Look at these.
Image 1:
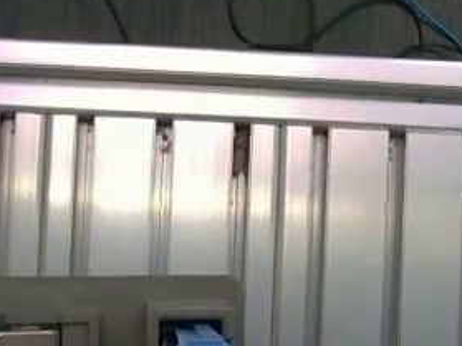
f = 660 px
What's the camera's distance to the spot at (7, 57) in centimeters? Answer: The depth is 33.5 cm.
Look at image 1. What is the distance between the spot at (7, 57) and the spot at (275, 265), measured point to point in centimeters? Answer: Somewhere around 17.3 cm.
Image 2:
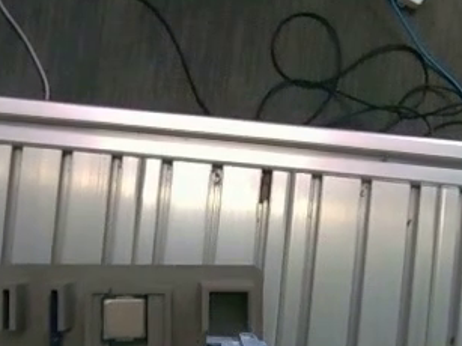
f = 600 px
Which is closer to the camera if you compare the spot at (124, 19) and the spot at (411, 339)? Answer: Looks like the spot at (411, 339).
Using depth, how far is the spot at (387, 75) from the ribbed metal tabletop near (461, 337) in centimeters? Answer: It comes to 98.8 cm.
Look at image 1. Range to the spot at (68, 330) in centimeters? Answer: 30.2 cm.
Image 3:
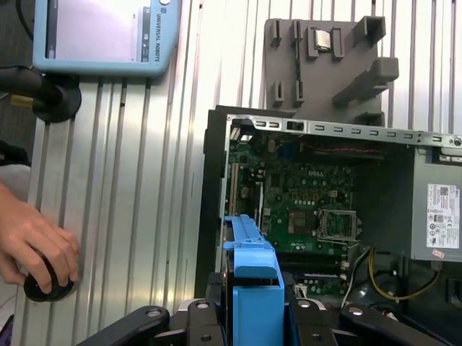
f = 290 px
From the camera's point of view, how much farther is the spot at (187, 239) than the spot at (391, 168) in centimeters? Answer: I'd say 8.7 cm.
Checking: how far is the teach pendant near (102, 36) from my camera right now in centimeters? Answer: About 46.1 cm.
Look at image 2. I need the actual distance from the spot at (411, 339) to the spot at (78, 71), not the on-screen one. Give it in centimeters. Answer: Estimated: 107.3 cm.
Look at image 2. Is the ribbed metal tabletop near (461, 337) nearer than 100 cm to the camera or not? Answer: Yep
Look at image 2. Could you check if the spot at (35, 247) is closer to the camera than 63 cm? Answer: Yep
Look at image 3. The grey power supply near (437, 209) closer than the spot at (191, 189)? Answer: Yep
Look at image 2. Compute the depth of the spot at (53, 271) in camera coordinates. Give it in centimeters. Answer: 45.2 cm from the camera.
